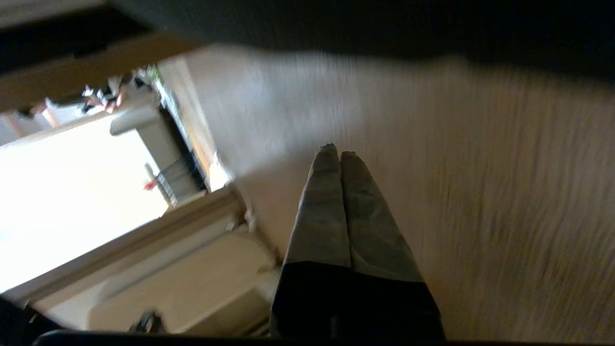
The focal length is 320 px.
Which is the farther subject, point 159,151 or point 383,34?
point 159,151

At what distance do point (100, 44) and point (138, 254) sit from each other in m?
1.044

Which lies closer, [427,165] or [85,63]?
[427,165]

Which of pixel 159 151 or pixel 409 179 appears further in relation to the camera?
pixel 159 151

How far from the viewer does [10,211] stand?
2673 millimetres

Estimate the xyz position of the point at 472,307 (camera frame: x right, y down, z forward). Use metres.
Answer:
(0.170, 0.138, 0.318)

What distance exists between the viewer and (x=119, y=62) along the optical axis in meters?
0.515

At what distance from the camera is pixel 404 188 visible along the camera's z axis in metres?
0.326

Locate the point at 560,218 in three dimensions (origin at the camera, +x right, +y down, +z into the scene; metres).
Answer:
(0.160, 0.029, 0.195)

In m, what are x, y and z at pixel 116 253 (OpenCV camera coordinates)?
(-0.781, 0.332, 1.287)

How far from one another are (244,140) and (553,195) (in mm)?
744

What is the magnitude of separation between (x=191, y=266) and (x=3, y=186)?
2.444 meters

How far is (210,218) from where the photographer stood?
139.3 centimetres

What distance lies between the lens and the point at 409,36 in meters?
0.232

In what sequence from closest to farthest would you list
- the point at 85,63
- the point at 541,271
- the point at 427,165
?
the point at 541,271 → the point at 427,165 → the point at 85,63

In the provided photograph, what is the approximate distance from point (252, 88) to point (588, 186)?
1.743ft

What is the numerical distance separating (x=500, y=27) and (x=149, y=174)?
3.284 meters

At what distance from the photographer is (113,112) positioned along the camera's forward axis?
295.5 centimetres

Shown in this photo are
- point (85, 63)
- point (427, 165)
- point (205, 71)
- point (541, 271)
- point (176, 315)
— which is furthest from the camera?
point (176, 315)

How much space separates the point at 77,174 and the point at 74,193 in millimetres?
179

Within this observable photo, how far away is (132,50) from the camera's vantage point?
0.519 meters

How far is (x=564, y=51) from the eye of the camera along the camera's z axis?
0.507 feet

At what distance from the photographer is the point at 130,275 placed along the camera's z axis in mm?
1309
